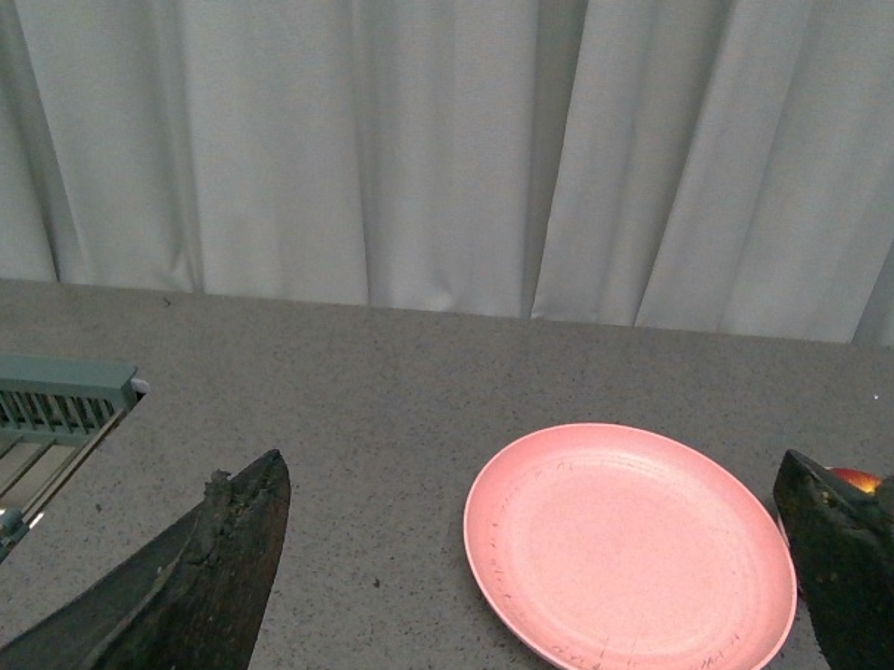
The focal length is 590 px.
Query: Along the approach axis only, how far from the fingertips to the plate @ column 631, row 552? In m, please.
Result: 0.219 meters
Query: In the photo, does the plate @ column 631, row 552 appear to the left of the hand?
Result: Nope
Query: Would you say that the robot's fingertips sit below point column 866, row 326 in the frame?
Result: Yep
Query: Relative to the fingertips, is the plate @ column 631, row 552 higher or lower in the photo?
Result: Lower
